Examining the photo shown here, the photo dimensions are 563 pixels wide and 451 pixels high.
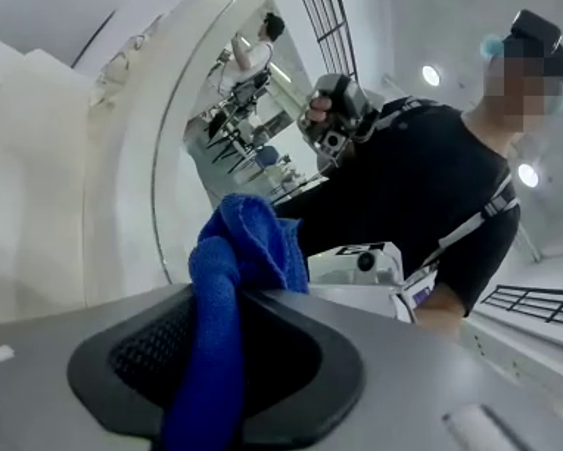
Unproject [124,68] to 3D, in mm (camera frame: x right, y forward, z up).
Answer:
(-192, 187, 195)

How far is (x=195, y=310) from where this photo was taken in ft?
0.310

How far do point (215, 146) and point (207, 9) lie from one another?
11.671 feet

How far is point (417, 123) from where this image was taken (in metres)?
0.505

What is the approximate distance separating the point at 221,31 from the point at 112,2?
1027mm

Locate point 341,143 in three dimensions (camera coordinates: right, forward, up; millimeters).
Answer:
(127, 441, 160)

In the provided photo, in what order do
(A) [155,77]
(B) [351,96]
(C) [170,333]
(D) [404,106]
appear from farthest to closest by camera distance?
(D) [404,106] → (B) [351,96] → (A) [155,77] → (C) [170,333]

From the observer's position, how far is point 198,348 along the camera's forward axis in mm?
83

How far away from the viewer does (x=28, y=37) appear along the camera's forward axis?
0.342 m

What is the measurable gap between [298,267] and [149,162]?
0.512 feet

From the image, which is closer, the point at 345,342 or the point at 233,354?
the point at 345,342

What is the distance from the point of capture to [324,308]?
8.8cm

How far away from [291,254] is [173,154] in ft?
0.513

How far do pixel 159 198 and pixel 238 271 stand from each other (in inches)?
4.74

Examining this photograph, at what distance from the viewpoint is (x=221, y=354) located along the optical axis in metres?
0.083

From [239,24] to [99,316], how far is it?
1.020 ft

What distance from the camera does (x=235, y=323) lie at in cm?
9.4

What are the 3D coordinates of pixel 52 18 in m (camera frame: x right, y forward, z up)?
(-0.968, 0.355, 0.877)

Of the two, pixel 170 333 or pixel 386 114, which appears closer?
pixel 170 333

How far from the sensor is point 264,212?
118 millimetres

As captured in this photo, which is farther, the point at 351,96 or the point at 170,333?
the point at 351,96

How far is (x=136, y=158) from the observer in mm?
161

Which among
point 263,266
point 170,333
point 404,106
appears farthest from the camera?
point 404,106
